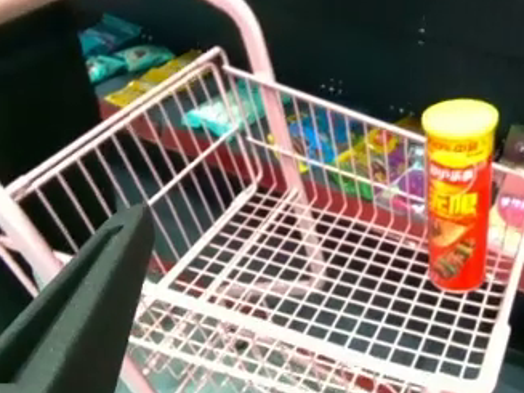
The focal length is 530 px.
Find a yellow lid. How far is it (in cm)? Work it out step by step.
Position in the image: (459, 117)
Opposite edges: (422, 119), (497, 119)
Size in the image = 497 - 422 = 75 px
Physical size: about 7.0 cm
Depth = focal length * physical size / size in the image = 530 * 7.0 / 75 = 49.5 cm
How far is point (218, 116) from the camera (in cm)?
101.7
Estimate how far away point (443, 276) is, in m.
0.595
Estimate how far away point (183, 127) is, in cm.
106.3
